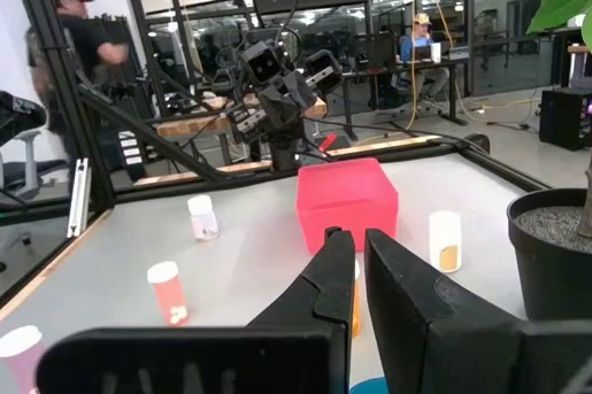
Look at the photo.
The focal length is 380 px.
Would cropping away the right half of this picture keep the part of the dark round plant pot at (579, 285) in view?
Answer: no
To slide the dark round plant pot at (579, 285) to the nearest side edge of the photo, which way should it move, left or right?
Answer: right
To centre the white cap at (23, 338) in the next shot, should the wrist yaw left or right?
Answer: left
